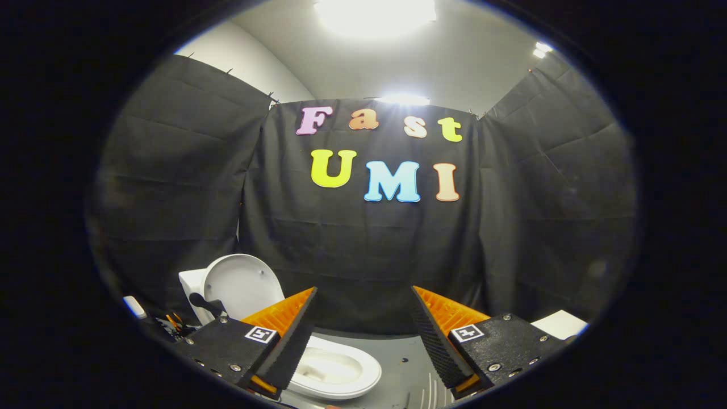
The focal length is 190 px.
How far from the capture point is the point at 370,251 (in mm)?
1071

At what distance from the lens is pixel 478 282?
86.2cm

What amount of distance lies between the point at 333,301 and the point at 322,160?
3.563ft

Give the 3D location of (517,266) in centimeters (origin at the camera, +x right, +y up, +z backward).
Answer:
(68.3, -28.8, -61.8)

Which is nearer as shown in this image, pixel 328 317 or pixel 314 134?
pixel 328 317

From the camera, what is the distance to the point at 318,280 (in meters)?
1.067

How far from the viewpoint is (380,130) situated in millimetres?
1257

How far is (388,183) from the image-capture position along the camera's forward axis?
1154mm

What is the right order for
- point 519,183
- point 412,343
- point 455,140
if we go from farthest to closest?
point 455,140 > point 412,343 > point 519,183

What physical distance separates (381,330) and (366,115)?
5.925 feet

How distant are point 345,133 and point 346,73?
6.209ft

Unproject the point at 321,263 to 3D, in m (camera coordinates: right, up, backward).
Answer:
(-0.297, -0.366, -1.083)

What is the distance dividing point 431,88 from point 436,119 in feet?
5.390

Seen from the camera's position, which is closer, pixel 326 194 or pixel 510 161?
pixel 510 161

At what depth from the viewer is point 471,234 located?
982 mm

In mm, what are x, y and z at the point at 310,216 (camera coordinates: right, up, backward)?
(-372, -29, -1147)

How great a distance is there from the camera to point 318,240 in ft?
3.648

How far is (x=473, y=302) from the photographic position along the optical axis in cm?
81.4

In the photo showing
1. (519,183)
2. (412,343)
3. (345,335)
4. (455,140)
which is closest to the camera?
(519,183)

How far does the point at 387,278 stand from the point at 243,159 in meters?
1.368

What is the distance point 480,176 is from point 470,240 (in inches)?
18.43

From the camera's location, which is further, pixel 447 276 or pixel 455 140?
pixel 455 140

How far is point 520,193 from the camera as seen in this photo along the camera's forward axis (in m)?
0.698
